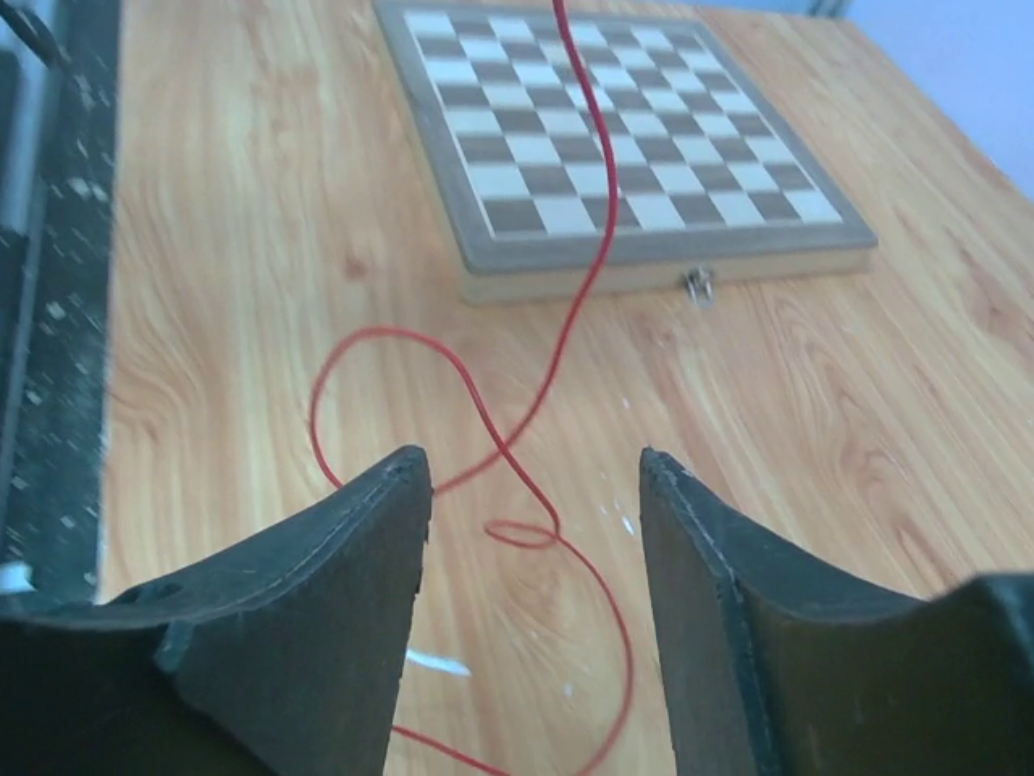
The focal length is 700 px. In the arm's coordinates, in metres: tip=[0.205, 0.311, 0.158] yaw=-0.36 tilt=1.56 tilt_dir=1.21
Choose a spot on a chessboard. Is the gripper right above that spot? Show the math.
Chessboard: at (737, 210)
Where the gripper would land: (445, 675)
Error right in the picture ≈ 0.152 m
Error up in the picture ≈ 0.291 m
Picture right, in the arm's axes = (cos(yaw), sin(yaw)) = (cos(-0.36), sin(-0.36)) = (0.936, -0.352)
Picture up, in the arm's axes = (-sin(yaw), cos(yaw)) = (0.352, 0.936)
Move = error right × picture right + error up × picture up = 0.152 × (0.936, -0.352) + 0.291 × (0.352, 0.936) = (0.245, 0.219) m
New position = tip + move = (0.205, 0.311) + (0.245, 0.219) = (0.450, 0.530) m
Distance to move = √(0.245² + 0.219²) = 0.329 m
Lined up (within 0.02 m)? 0.329 ≥ 0.02, so no
